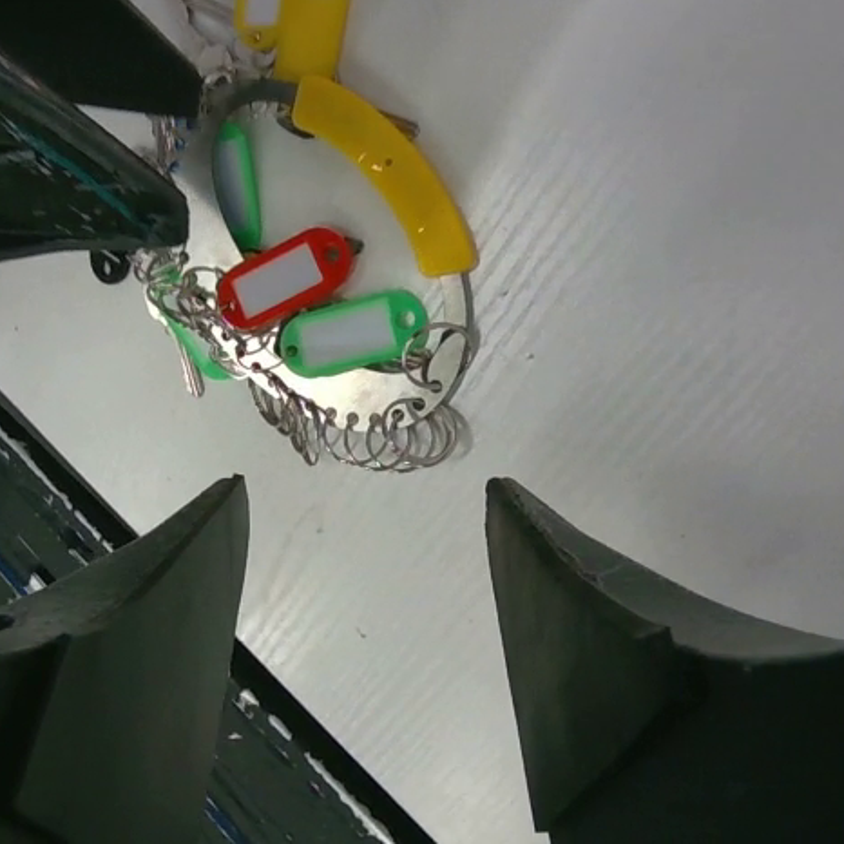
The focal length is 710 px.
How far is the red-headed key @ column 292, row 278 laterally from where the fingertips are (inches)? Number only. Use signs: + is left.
1.0
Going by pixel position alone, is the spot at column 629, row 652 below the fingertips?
yes
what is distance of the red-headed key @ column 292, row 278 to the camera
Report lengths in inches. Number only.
9.2
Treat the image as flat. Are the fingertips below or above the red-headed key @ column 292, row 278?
below
